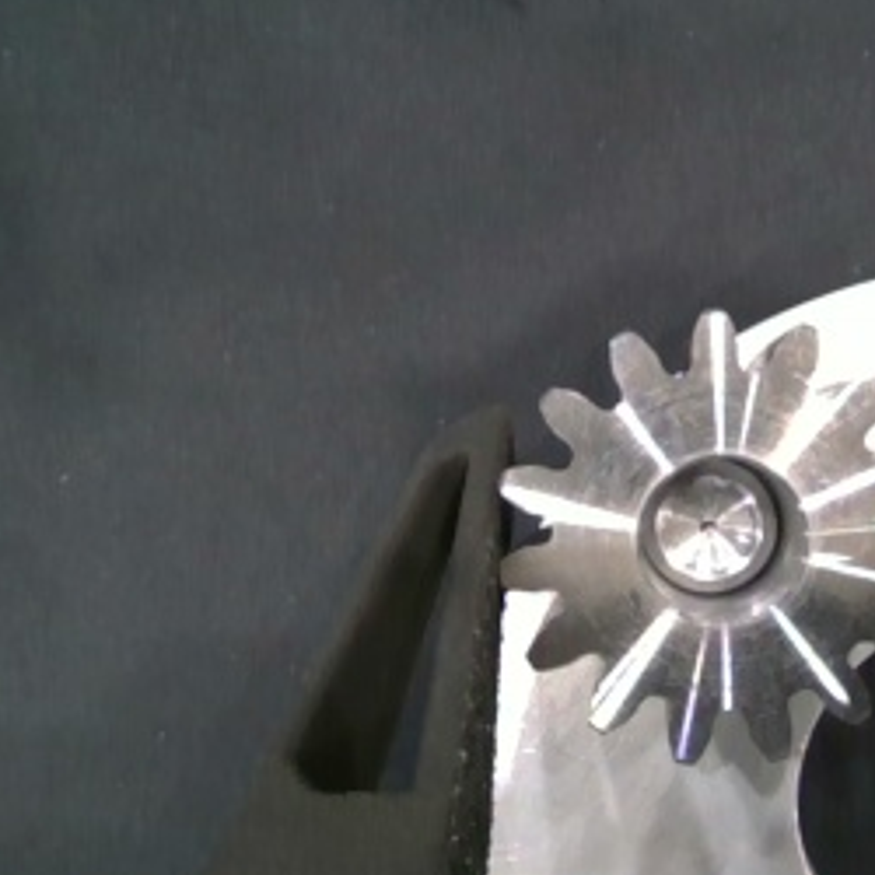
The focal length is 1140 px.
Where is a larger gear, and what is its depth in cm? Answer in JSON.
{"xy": [729, 547], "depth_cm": 10.4}
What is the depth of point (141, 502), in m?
0.164
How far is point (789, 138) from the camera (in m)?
0.155
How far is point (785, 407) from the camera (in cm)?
10.4
